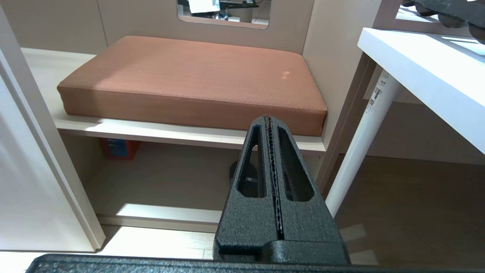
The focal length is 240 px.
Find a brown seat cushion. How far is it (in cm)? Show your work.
Pixel: (157, 80)
Edge pixels: (73, 72), (319, 94)
Size in the image = √((319 - 73)² + (94 - 72)²) = 247 px
True size ≈ 65.8 cm
Depth = focal length × true size / size in the image = 240 × 65.8 / 247 = 63.9 cm
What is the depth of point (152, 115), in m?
0.628
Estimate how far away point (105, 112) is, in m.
0.626
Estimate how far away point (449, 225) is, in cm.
98.2
